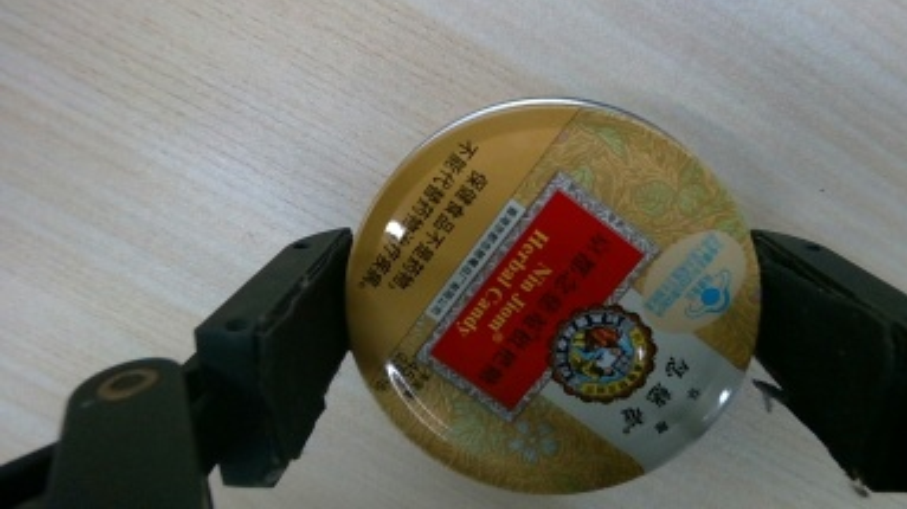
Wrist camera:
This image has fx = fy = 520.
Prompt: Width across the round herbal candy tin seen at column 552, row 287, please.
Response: roughly 0.069 m

